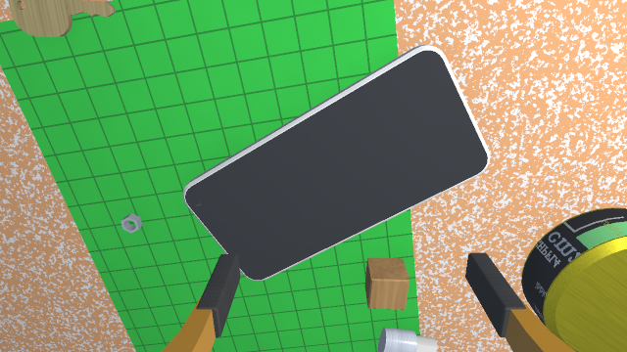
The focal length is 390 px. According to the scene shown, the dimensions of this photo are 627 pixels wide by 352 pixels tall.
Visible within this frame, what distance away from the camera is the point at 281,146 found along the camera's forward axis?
0.20 m

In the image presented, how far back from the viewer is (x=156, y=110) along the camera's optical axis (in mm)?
206

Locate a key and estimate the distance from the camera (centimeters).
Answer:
(54, 15), 18.6 centimeters

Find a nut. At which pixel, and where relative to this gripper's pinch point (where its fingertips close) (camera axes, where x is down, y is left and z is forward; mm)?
[128,226], offset (-4, 126, 86)

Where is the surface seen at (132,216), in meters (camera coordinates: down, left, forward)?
(0.024, 0.107, 0.230)

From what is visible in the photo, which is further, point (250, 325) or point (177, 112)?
point (250, 325)

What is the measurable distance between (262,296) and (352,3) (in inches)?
7.25

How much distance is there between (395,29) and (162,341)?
0.833 feet

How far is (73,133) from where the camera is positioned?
21.3 cm

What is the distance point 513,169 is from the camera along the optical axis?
0.702 feet

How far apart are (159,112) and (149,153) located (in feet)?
0.08

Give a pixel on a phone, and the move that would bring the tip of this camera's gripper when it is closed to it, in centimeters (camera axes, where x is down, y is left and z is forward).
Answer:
[342,166], offset (-3.9, -0.1, 6.0)

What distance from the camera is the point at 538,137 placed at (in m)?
0.21

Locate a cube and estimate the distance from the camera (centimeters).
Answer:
[386, 284], 22.1 centimeters

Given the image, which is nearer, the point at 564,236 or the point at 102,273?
the point at 564,236

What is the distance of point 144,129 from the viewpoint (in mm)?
211

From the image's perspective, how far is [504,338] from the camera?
0.864 ft

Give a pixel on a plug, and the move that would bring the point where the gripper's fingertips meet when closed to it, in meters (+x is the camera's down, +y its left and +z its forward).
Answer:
(405, 341), offset (0.073, -0.044, 0.102)

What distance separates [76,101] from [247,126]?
0.09 m

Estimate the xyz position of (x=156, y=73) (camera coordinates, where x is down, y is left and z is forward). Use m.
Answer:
(-0.053, 0.081, 0.199)

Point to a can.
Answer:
(582,281)

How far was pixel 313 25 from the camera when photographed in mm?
187

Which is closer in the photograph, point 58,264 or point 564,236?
point 564,236
